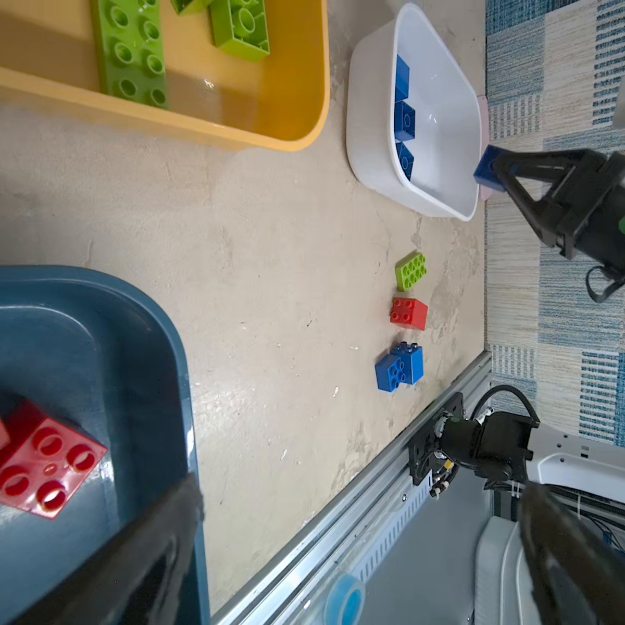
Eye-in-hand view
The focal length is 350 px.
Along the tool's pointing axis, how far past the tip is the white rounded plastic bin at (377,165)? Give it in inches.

12 in

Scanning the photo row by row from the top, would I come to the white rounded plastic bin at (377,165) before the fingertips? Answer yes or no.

Yes

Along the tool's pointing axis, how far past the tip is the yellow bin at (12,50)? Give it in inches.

5 in

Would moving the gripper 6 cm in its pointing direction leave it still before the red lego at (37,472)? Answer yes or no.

No

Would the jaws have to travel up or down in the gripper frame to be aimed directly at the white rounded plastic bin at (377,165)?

Up

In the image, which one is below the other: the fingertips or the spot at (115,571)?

The spot at (115,571)

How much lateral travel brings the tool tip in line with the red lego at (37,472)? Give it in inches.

5 in left

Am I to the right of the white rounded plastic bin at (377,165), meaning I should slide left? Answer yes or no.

No

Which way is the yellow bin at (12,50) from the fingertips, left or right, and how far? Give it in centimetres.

16 cm left

